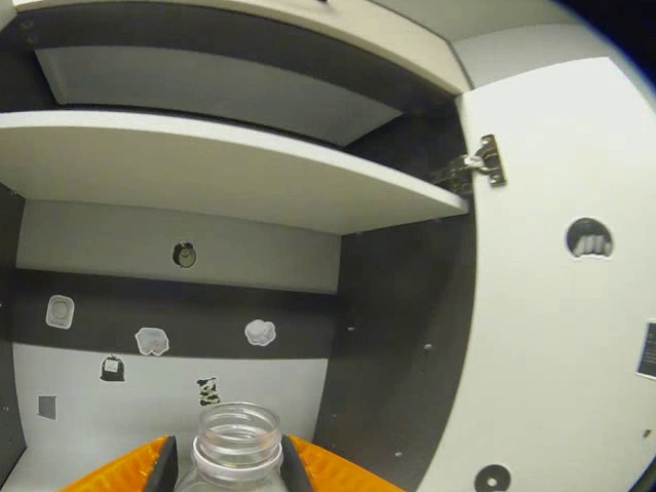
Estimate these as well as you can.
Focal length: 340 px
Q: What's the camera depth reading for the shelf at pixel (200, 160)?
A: I'd estimate 24.4 cm.
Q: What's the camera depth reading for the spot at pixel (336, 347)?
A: I'd estimate 48.5 cm.
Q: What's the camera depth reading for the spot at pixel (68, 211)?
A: I'd estimate 33.0 cm.
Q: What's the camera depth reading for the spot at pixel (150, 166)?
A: I'd estimate 24.8 cm.
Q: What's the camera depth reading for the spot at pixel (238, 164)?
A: I'd estimate 25.5 cm.
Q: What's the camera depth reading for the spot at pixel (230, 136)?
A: I'd estimate 21.2 cm.
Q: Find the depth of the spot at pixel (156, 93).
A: The depth is 37.1 cm.
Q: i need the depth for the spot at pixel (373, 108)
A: About 41.4 cm from the camera.
